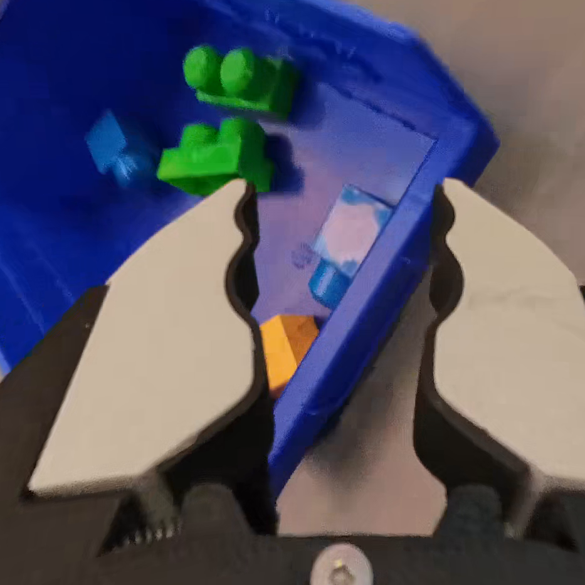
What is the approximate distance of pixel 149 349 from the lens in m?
0.08

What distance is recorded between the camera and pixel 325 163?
28.2cm

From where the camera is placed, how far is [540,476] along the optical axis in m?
0.06

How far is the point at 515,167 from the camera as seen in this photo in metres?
0.22

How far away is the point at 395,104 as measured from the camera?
23.0 cm

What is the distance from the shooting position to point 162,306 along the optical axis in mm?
90

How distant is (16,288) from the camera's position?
310 mm

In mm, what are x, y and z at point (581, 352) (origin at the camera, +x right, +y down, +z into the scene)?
(45, 9, 75)

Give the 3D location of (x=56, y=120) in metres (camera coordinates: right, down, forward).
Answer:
(-0.165, -0.126, 0.366)

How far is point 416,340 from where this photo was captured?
0.811ft

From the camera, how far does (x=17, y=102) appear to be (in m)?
0.35

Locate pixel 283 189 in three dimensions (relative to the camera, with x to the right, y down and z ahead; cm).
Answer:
(-0.3, -6.4, 29.9)
